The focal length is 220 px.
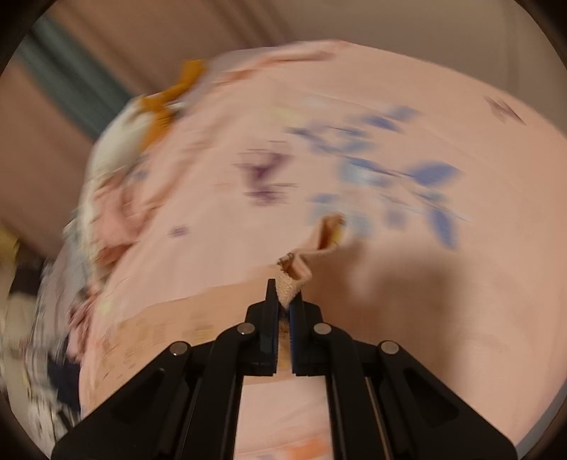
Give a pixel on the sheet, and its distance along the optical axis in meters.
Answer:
(425, 318), 0.137 meters

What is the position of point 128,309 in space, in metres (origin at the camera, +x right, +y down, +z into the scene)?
(-0.327, 0.168, 0.349)

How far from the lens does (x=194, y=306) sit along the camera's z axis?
0.260 m

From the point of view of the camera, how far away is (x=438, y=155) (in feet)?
0.612

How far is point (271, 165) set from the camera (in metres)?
0.314

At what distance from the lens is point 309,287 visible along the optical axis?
200 mm

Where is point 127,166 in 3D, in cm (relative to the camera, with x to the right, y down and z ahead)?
(-49.2, -20.1, 52.8)

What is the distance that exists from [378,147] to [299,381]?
0.267 m

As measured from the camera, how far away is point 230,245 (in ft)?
0.911

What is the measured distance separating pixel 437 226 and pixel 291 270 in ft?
0.468

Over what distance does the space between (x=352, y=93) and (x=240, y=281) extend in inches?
13.53

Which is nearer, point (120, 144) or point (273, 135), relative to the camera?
point (273, 135)

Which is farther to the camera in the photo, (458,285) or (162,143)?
(162,143)

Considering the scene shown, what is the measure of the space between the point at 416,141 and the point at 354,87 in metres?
0.181

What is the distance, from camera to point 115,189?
1.348ft

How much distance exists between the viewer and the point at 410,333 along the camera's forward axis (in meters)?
0.137

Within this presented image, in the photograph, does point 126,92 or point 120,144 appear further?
point 126,92

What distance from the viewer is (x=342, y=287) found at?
18.6 centimetres
